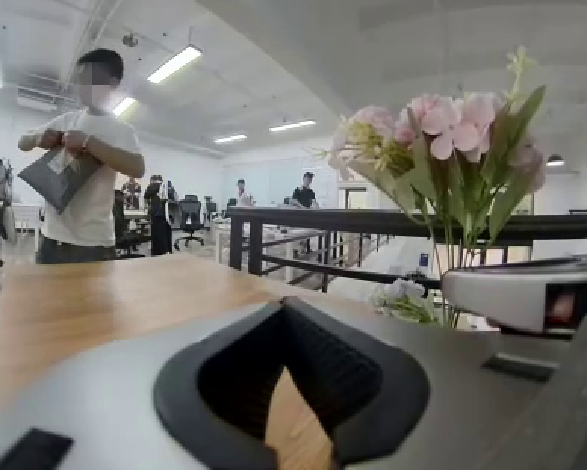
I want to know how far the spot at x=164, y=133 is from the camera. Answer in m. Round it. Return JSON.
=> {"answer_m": 4.70}
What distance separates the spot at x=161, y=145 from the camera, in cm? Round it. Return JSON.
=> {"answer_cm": 489}
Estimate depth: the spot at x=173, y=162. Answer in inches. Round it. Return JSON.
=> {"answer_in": 197}
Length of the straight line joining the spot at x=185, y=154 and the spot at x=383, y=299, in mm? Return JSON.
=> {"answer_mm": 5704}
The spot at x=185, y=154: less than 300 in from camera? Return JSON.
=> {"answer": true}
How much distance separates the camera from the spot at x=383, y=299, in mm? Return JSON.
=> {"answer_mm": 574}
